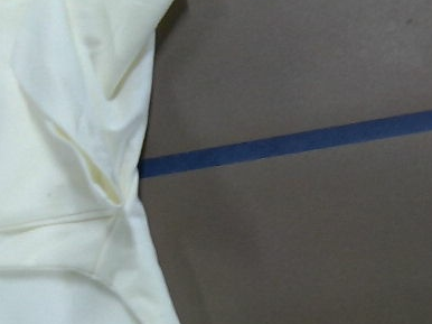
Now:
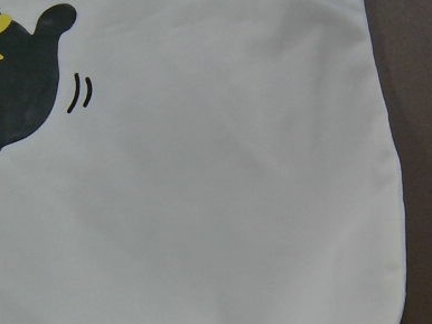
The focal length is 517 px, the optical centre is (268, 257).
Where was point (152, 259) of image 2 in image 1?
out of view
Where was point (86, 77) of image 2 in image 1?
out of view
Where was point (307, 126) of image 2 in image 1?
out of view
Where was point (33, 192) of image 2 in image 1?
out of view
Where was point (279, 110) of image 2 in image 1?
out of view
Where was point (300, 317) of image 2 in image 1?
out of view
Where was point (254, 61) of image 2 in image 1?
out of view
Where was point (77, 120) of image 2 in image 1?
out of view
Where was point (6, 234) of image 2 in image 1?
out of view
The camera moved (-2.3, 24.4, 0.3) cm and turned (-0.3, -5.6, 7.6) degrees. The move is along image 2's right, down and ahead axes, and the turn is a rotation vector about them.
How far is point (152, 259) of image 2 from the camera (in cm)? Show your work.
Match in image 1: out of view, so can't triangulate
Estimated depth ~ 26.6 cm
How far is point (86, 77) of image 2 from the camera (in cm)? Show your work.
Match in image 1: out of view, so can't triangulate
Estimated depth ~ 27.8 cm
